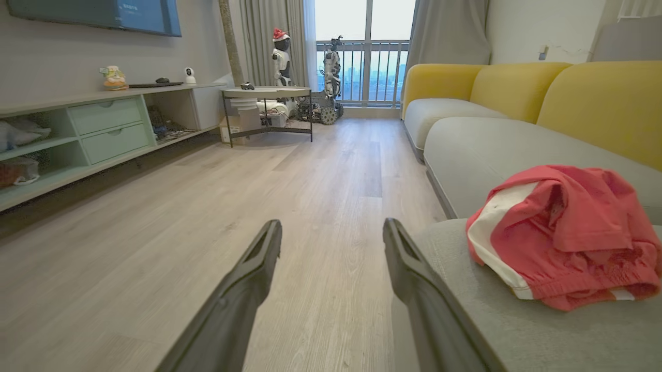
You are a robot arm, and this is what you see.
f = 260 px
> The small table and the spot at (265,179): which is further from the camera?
Probably the small table.
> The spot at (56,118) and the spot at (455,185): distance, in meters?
Roughly 1.84 metres in a straight line.
